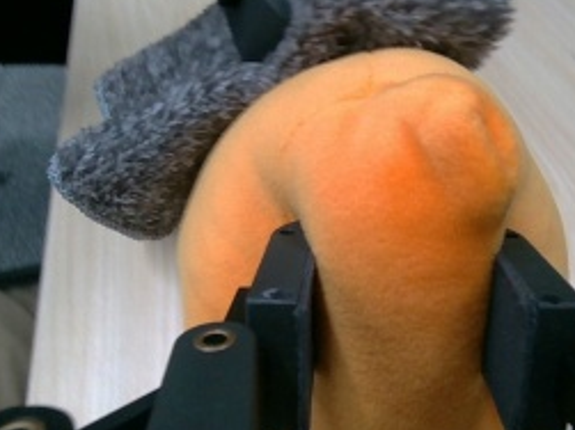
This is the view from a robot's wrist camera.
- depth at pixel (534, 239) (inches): 4.1
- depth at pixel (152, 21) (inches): 15.4
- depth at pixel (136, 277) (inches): 9.3
